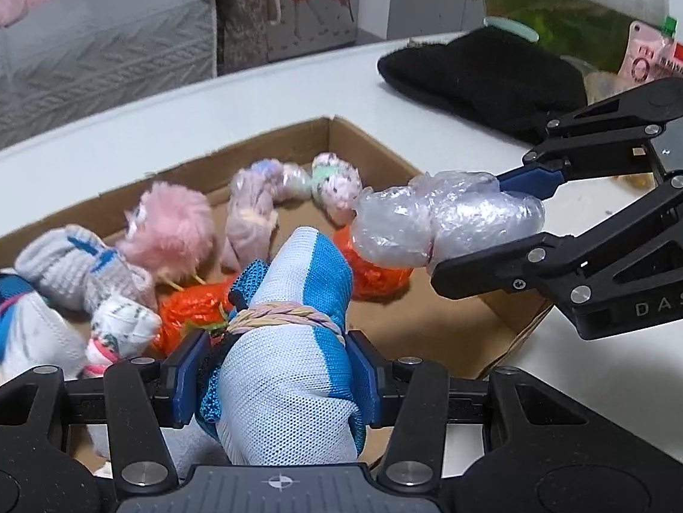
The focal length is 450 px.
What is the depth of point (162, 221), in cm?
26.2
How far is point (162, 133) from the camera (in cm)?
42.8
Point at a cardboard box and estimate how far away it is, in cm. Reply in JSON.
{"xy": [469, 336], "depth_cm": 26.1}
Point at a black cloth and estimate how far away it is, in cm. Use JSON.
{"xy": [492, 78], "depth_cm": 42.1}
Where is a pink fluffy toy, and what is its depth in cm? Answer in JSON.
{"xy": [168, 238], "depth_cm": 26.0}
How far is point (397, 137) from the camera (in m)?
0.42
